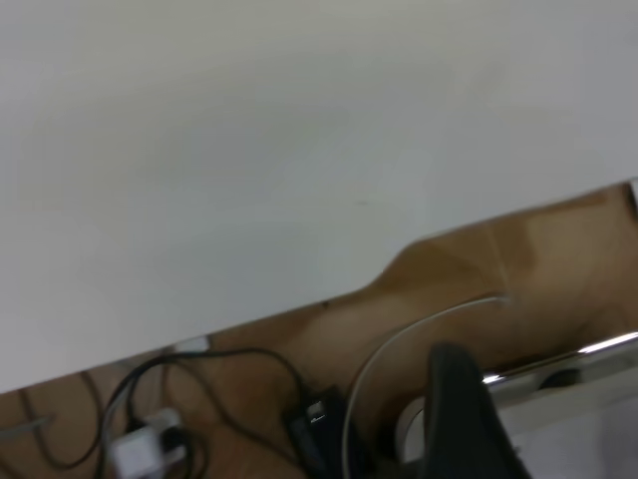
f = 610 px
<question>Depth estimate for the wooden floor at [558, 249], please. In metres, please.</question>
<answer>Around 1.340 m</answer>
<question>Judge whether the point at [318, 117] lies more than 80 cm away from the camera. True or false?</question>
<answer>False</answer>
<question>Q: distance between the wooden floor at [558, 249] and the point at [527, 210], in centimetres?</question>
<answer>Around 94.4 cm</answer>
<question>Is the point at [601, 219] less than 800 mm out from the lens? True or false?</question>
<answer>False</answer>
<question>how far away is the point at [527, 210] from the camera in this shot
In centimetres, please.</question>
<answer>Around 46.5 cm</answer>
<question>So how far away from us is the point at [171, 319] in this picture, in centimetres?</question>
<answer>Around 44.3 cm</answer>
